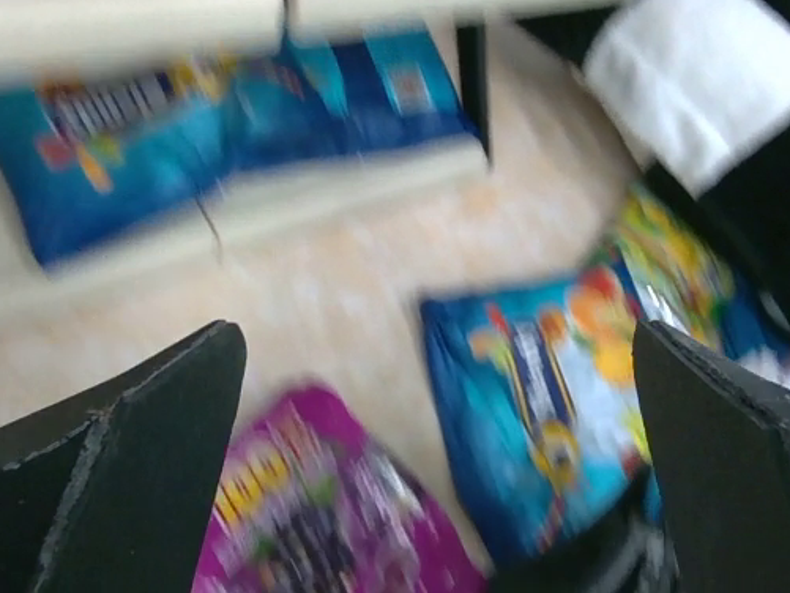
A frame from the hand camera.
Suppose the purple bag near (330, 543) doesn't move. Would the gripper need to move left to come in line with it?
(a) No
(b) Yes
b
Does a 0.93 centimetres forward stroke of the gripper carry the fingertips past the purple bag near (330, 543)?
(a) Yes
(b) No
b
